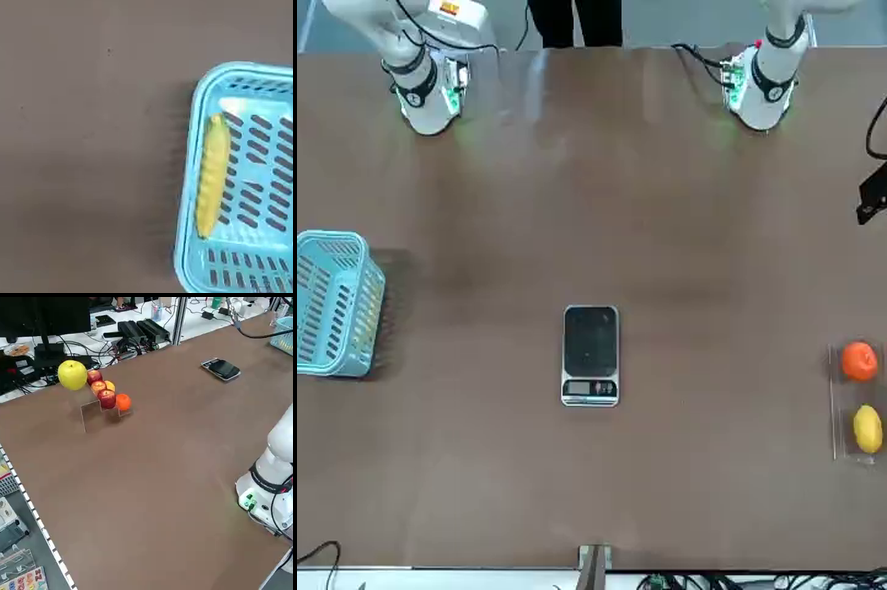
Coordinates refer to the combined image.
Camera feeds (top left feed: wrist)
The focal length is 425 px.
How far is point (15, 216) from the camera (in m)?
0.65
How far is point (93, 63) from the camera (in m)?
0.62
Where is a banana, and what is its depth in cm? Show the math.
Pixel: (213, 177)
Edge pixels: (204, 238), (221, 113)
Size in the image = √((221 - 204)² + (238 - 113)²) = 126 px
Actual size ≈ 18.0 cm
Depth = focal length × actual size / size in the image = 425 × 18.0 / 126 = 60.7 cm
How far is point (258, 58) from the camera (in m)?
0.60
